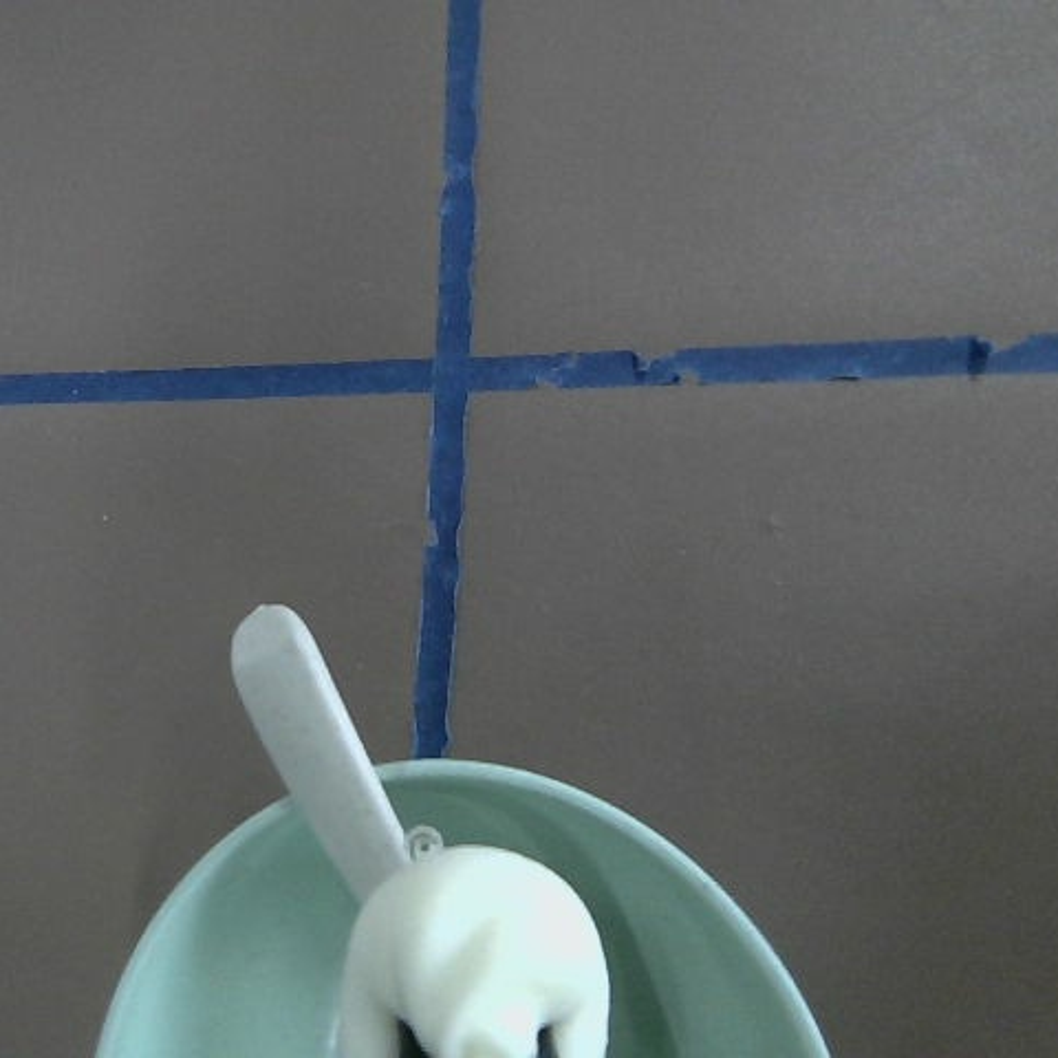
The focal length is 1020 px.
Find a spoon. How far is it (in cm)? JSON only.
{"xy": [285, 684], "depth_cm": 21.3}
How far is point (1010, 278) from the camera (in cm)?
24.6
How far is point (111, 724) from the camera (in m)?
0.28
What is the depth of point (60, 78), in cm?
33.8
